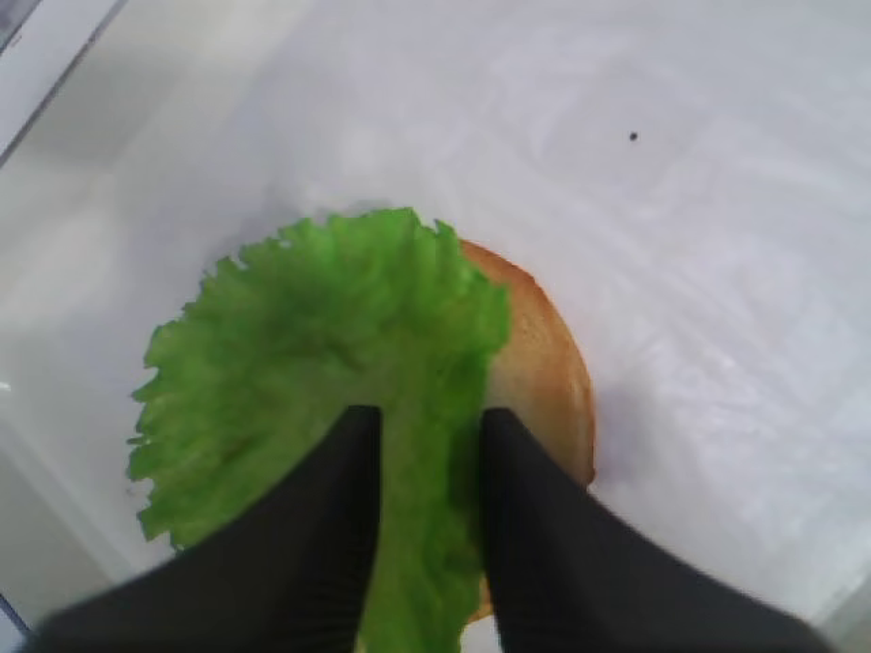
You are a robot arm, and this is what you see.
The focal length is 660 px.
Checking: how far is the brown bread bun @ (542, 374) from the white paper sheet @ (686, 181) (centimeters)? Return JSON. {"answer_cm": 6.1}
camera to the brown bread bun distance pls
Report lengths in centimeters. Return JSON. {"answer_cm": 15.7}
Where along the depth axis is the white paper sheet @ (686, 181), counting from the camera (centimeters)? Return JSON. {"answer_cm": 16.7}
